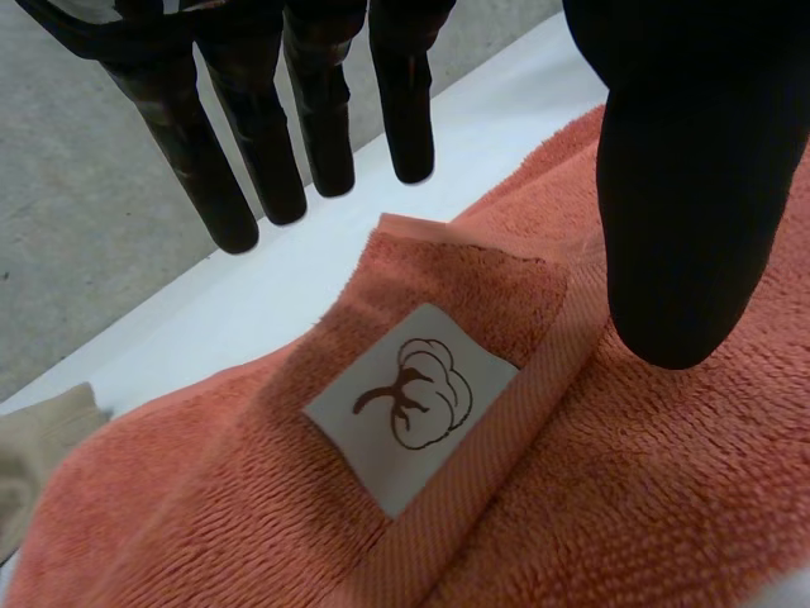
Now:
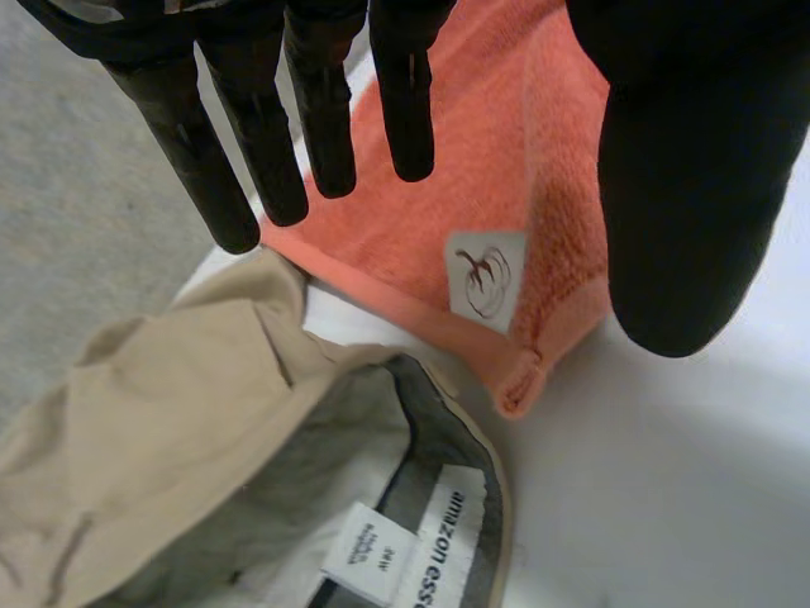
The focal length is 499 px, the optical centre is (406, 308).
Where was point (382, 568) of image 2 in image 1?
out of view
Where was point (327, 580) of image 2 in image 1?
out of view
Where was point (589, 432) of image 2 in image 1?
out of view
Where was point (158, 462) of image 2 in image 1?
out of view
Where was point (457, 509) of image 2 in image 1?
out of view
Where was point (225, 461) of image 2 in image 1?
out of view
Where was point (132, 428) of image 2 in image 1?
out of view
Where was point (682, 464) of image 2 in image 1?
out of view
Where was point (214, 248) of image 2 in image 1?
[94, 338]
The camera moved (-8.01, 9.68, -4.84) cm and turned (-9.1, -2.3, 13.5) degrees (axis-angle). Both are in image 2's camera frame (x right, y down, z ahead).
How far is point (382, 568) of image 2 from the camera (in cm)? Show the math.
Match in image 1: out of view, so can't triangulate
Depth by eye ≈ 13.0 cm
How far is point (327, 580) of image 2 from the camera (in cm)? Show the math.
Match in image 1: out of view, so can't triangulate
Depth by eye ≈ 13.1 cm
